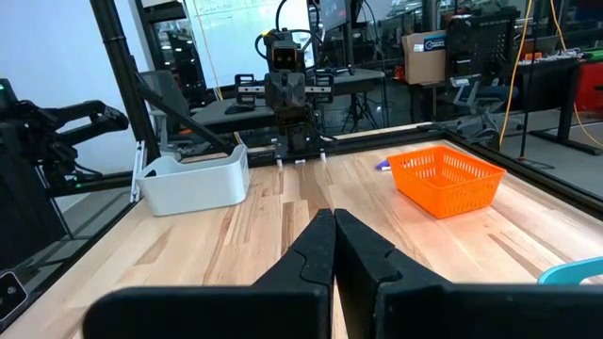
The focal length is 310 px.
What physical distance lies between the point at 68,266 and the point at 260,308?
555mm

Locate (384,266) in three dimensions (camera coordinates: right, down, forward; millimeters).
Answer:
(17, 21, 65)

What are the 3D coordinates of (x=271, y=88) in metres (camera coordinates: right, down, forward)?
(-0.062, -0.142, 0.537)

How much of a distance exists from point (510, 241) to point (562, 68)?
2.772 m

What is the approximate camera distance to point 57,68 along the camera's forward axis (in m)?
2.490

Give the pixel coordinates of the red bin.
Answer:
[445, 179]

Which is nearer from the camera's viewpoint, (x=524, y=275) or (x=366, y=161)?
(x=524, y=275)

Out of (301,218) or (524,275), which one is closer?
(524,275)

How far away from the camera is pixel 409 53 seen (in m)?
2.270

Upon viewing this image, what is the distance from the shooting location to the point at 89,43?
109.92 inches

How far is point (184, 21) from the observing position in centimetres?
330.3

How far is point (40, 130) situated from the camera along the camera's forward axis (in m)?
0.699

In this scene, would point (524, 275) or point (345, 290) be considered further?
point (524, 275)

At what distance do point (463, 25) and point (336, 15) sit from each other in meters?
1.325

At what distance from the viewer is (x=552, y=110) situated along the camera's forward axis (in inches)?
136.50

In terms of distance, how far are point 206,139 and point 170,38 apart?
3.243 metres

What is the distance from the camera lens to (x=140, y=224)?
0.545m

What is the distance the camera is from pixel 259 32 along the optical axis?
3.001 m
